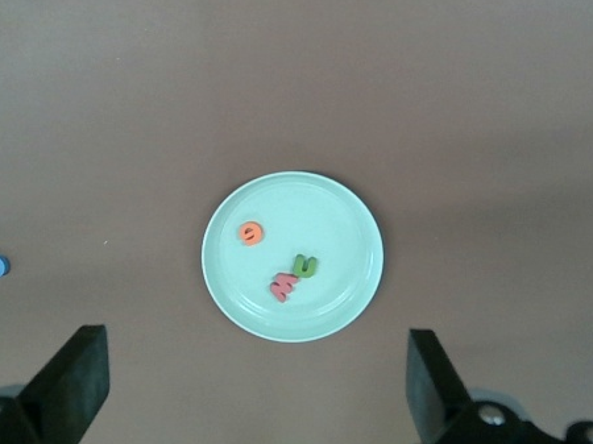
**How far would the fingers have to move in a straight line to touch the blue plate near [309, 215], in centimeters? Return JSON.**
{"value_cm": 40}

